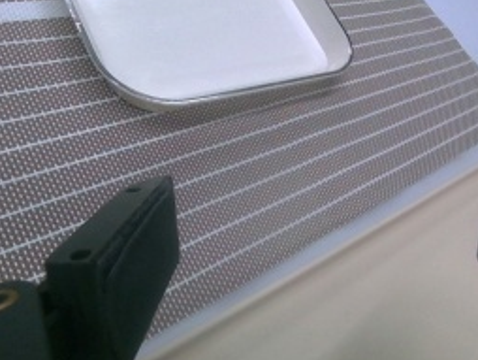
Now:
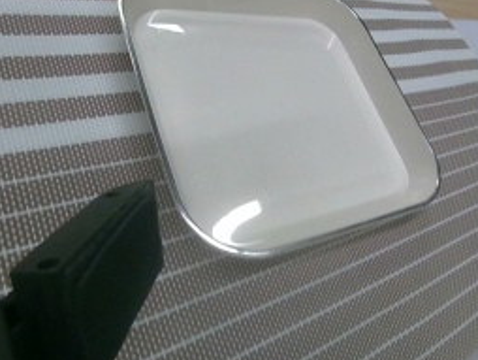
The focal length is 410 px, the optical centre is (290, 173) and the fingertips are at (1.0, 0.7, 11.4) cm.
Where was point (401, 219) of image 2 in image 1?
[319, 91]
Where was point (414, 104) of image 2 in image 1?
[333, 2]
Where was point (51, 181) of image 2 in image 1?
out of view
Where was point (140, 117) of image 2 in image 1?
[58, 4]
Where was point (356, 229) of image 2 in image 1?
[269, 88]
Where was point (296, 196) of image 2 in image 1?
[213, 69]
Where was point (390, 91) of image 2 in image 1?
out of view
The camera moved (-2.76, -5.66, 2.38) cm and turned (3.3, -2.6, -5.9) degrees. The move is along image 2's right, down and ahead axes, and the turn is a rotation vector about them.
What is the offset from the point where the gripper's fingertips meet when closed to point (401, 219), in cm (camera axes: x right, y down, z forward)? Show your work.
In image 1: (319, 91)
Lens distortion: small
With the camera's turn undone = (319, 91) rotated by (-3.3, 2.6, 5.9) degrees = (344, 119)
Parallax in y = 119 - 219 = -100 px
Pixels from centre = 119 - 173 = -54 px
Depth = (focal length · move down - pixels from centre · move ahead) / parallax = (410 · (-5.66) - (-54) · 2.38) / (-100) = (-2320.6 - (-128.52)) / (-100) = -2192.08 / (-100) = 21.9 cm
Right of the camera = (x - centre x) · depth / focal length = (401 - 290) · 21.9 / 410 = 5.9 cm
Down from the camera = (y - centre y) · depth / focal length = (219 - 173) · 21.9 / 410 = 2.5 cm
From the fingertips = (right, down, depth) - fingertips = (5.9, 2.5, 21.9) - (1.0, 0.7, 11.4) = (4.9, 1.8, 10.5) cm
Is that point where the fingertips would close? no
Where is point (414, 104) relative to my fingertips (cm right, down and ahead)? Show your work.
In image 1: (333, 2)
Lens distortion: small
With the camera's turn undone = (333, 2) rotated by (-3.3, 2.6, 5.9) degrees = (367, 34)
Parallax in y = 34 - 104 = -70 px
Pixels from centre = 34 - 173 = -139 px
Depth = (focal length · move down - pixels from centre · move ahead) / parallax = (410 · (-5.66) - (-139) · 2.38) / (-70) = (-2320.6 - (-330.82)) / (-70) = -1989.78 / (-70) = 28.4 cm
Right of the camera = (x - centre x) · depth / focal length = (414 - 290) · 28.4 / 410 = 8.6 cm
Down from the camera = (y - centre y) · depth / focal length = (104 - 173) · 28.4 / 410 = -4.8 cm
From the fingertips = (right, down, depth) - fingertips = (8.6, -4.8, 28.4) - (1.0, 0.7, 11.4) = (7.6, -5.5, 17.0) cm
Is that point where the fingertips would close? no
